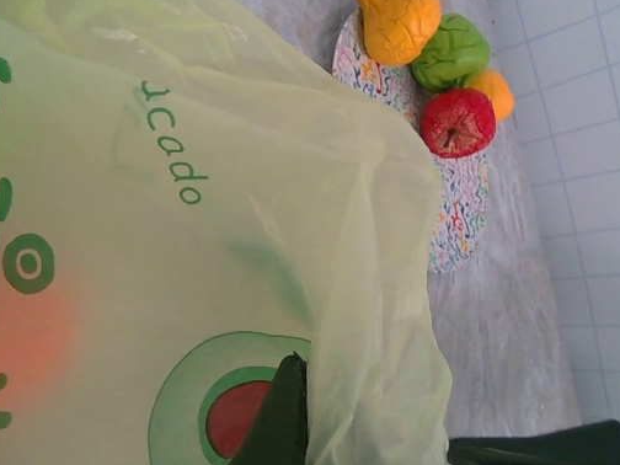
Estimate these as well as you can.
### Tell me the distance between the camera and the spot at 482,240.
About 53 centimeters

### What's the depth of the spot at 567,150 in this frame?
About 68 centimeters

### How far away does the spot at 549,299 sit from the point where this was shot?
About 65 centimeters

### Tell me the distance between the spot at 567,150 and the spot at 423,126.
About 35 centimeters

